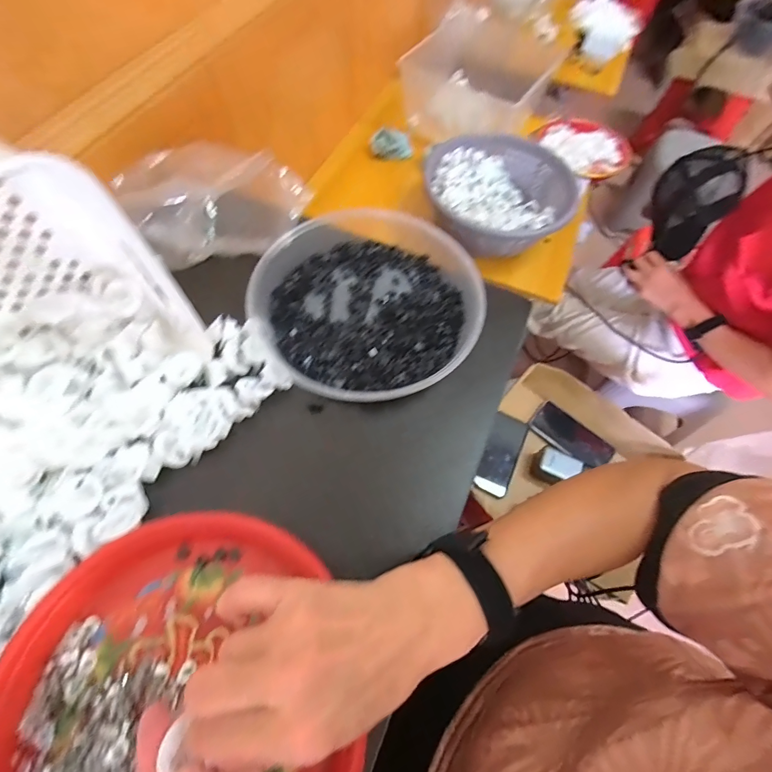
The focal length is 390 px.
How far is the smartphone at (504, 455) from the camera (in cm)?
75.4
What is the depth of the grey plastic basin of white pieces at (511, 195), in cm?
78.9
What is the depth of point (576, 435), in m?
0.787
